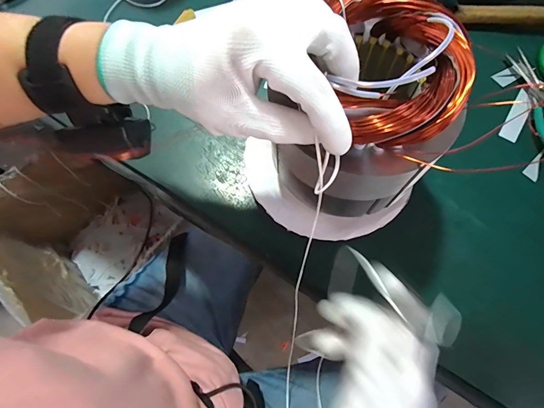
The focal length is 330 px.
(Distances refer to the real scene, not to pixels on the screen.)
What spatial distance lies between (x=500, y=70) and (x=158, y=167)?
48.3cm

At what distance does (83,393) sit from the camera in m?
0.23

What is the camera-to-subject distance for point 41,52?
224 mm

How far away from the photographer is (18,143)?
1277 millimetres

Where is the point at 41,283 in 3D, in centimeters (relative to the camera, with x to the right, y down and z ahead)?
(-52.4, 18.0, 78.7)

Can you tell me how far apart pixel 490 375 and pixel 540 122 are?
0.32 m

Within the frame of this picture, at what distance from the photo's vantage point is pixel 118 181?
0.95 m

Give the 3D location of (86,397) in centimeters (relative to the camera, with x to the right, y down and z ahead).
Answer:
(-12.5, 13.0, 23.2)

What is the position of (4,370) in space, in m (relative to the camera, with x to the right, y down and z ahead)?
(-0.163, 0.101, 0.214)

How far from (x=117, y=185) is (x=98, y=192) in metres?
0.05

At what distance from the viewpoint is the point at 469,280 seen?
1.158ft

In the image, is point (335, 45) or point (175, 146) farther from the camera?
point (175, 146)

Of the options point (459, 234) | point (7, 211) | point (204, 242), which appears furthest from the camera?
point (7, 211)

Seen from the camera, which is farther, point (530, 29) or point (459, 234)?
point (530, 29)

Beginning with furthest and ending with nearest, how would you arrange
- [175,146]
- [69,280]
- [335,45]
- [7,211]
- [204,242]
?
[69,280], [7,211], [204,242], [175,146], [335,45]

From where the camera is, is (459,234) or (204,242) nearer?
(459,234)

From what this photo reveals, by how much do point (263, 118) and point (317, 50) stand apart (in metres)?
0.05

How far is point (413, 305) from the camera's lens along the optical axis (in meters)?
0.27

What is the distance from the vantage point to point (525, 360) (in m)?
0.33

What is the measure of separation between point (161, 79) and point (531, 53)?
1.687 feet

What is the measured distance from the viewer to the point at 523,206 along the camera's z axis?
37.4cm

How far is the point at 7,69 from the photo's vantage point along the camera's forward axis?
0.761ft

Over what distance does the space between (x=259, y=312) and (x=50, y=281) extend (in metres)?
0.62
